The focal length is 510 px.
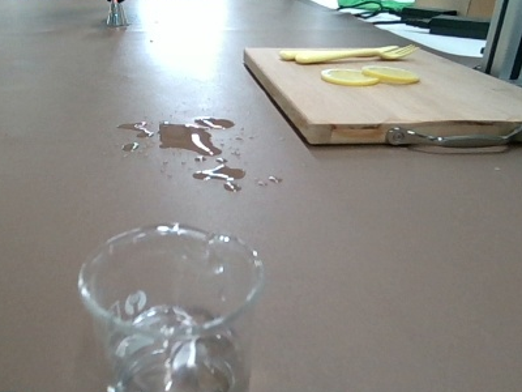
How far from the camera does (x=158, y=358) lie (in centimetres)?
18.1

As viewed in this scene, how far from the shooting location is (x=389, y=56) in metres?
0.63

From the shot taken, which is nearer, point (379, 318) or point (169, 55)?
point (379, 318)

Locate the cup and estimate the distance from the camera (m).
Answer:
[173,345], 0.187 m

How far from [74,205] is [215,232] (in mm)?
89

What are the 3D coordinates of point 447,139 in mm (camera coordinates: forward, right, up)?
(400, 139, 42)

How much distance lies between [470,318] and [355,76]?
352mm

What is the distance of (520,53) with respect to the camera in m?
0.58

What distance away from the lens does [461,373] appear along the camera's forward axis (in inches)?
7.41

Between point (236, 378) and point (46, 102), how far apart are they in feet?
1.32

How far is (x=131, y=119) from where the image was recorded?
445mm

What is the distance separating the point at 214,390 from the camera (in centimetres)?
17.0

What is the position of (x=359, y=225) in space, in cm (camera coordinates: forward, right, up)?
(28.7, 5.4, -1.7)

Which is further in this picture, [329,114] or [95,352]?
[329,114]

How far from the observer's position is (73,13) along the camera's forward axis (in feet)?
3.74

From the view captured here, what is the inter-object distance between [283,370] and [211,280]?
0.06 metres

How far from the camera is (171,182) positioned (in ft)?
1.07

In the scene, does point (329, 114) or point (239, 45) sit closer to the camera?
point (329, 114)
